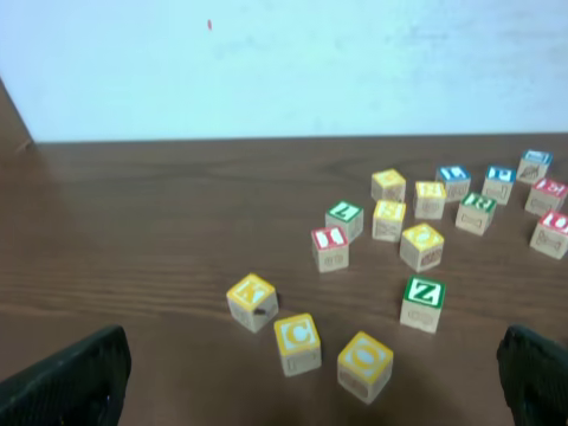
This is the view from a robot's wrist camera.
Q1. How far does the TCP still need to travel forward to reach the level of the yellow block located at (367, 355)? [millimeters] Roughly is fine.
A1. 126 mm.

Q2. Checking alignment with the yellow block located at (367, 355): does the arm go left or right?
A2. Right.

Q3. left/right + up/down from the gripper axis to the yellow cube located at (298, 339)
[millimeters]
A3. 8 mm left, 134 mm down.

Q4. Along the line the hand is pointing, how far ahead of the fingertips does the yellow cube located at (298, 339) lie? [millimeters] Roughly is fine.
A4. 141 mm.

